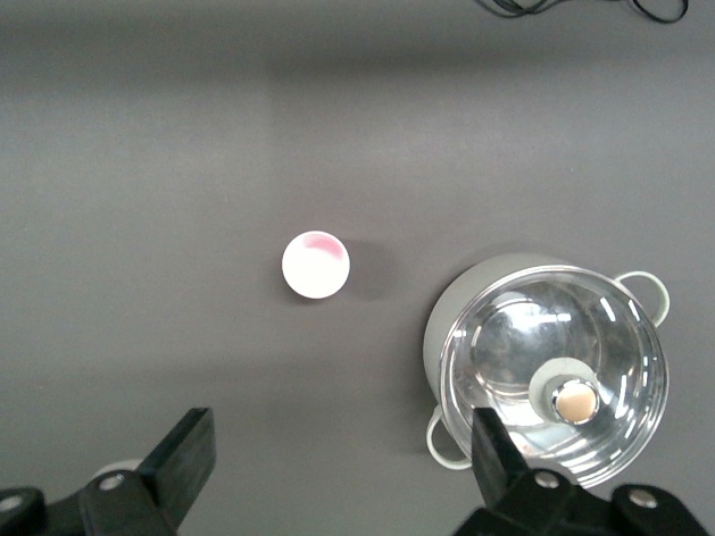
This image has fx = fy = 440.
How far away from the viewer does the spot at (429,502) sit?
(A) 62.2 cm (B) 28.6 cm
A
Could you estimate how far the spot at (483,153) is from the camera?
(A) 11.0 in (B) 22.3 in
B
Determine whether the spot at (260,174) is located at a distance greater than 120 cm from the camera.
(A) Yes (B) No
B
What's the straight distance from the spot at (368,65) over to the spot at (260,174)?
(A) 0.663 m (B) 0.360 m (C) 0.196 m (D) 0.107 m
C
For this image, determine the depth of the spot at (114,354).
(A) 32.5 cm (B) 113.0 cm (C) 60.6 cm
C
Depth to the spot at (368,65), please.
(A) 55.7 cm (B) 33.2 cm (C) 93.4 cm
A
